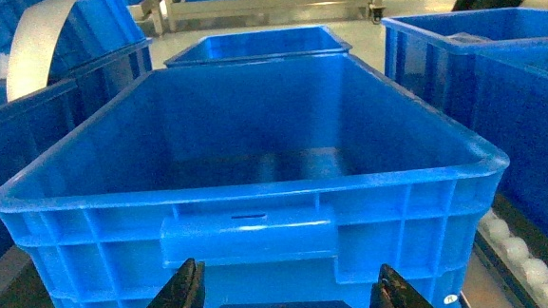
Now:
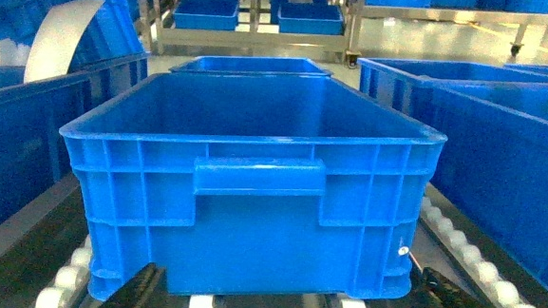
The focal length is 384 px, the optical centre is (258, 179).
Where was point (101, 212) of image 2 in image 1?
[62, 287]
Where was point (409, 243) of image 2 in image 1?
[458, 289]
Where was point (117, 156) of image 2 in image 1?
[67, 224]
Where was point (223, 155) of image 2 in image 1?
[199, 212]
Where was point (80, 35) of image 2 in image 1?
[56, 39]
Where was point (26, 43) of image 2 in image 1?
[6, 52]
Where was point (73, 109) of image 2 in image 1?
[63, 122]
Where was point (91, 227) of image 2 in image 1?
[56, 302]
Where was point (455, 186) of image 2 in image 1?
[509, 177]
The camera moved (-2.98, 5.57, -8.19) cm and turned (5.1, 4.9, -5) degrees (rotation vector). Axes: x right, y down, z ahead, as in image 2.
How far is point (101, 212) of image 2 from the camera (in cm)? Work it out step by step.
In image 1: (62, 287)
Lens distortion: small
Without the rotation = (62, 287) rotated by (-5.1, -4.9, 5) degrees = (1, 311)
Parallax in x = 1 - 101 = -100 px
Pixels from centre = 1 - 258 = -257 px
Depth = (focal length × move right - pixels from centre × move ahead) / parallax = (384 × (-2.98) - (-257) × (-8.19)) / (-100) = (-1144.32 - 2104.83) / (-100) = -3249.15 / (-100) = 32.5 cm
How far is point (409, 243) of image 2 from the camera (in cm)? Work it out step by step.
In image 1: (458, 289)
Lens distortion: small
Without the rotation = (458, 289) rotated by (-5.1, -4.9, 5) degrees = (412, 338)
Parallax in y = 338 - 243 = 95 px
Pixels from centre = 338 - 179 = 159 px
Depth = (focal length × move down - pixels from centre × move ahead) / parallax = (384 × 5.57 - 159 × (-8.19)) / 95 = (2138.88 - (-1302.21)) / 95 = 3441.09 / 95 = 36.2 cm
